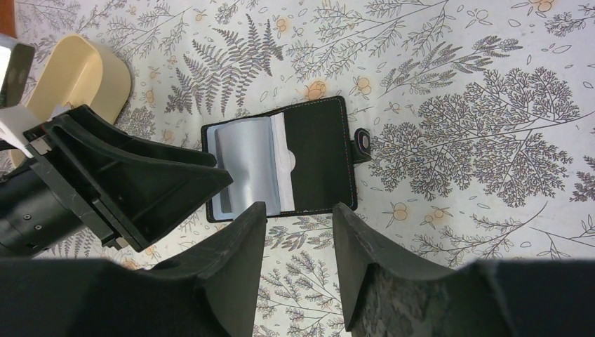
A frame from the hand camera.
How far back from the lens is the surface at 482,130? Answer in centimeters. 23.8
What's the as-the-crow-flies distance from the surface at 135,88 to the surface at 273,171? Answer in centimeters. 21.7
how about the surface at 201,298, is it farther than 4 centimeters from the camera Yes
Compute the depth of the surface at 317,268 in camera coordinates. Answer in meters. 0.279
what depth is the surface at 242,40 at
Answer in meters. 0.320
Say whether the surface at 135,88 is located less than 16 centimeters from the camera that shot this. No
